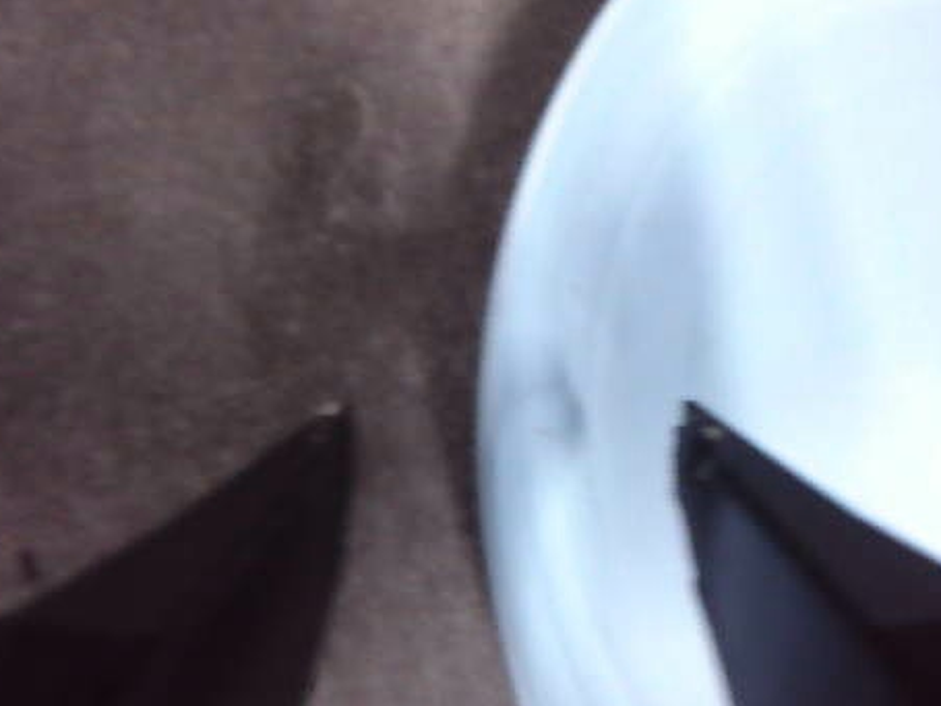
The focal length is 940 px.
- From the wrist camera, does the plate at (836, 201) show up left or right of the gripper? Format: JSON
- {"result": "right"}
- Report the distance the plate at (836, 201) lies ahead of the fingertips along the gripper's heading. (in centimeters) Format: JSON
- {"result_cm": 4.6}
